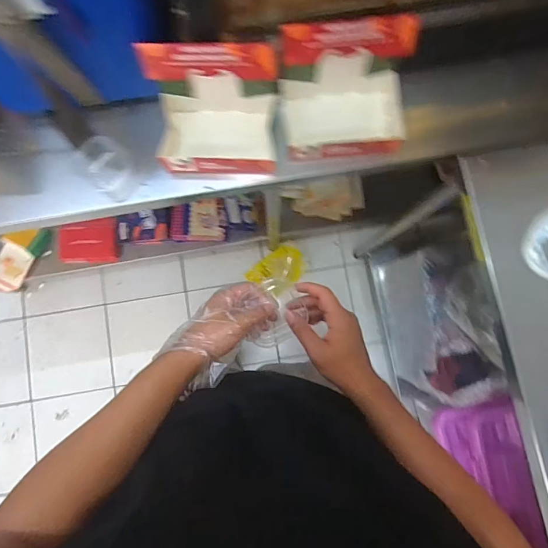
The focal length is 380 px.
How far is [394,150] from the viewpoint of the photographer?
601mm

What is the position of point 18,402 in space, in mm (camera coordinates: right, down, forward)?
(-900, 454, 1364)

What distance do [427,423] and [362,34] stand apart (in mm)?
1148

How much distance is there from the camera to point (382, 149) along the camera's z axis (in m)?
0.59

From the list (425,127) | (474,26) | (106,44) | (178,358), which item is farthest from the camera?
(425,127)

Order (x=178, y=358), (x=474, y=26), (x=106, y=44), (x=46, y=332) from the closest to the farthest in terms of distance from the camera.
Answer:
(x=178, y=358) < (x=106, y=44) < (x=474, y=26) < (x=46, y=332)

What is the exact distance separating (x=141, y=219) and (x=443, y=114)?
89.1cm

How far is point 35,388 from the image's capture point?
137.8 cm

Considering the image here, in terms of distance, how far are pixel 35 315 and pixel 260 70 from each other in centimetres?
127.7

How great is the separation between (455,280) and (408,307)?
213 millimetres

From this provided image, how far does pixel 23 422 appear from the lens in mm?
1351

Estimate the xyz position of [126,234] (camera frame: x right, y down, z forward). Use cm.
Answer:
(-46.3, -12.5, 120.7)

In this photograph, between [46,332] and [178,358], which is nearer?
[178,358]

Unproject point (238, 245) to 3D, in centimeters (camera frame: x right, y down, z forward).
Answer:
(-13.4, -10.9, 144.9)

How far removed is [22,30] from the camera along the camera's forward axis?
41.9cm

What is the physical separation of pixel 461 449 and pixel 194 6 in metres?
1.12

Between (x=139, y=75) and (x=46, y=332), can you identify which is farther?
(x=46, y=332)

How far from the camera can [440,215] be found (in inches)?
39.84

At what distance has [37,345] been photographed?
1.39 m

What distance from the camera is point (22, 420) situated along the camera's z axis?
4.431 feet

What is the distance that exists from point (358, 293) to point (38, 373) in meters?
1.20

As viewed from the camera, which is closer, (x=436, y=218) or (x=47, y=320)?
(x=436, y=218)

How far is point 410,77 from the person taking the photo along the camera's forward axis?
2.419 ft
